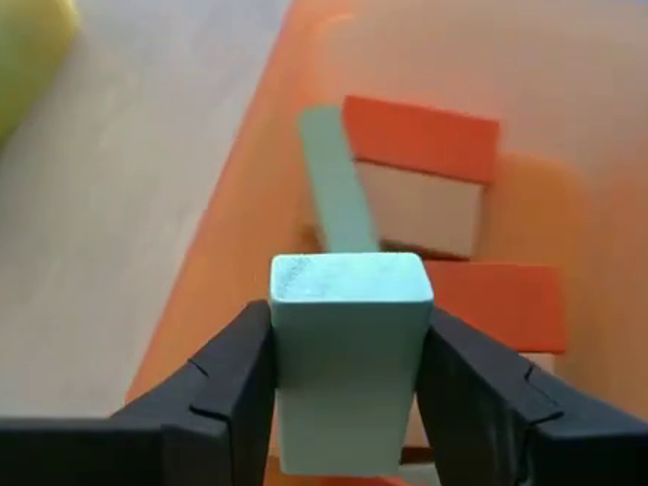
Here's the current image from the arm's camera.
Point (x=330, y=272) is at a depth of 92 millimetres.
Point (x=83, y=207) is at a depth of 199 millimetres.
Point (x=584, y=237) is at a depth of 186 millimetres.
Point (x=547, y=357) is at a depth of 157 millimetres.
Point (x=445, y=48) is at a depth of 168 millimetres.
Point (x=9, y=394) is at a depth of 172 millimetres.
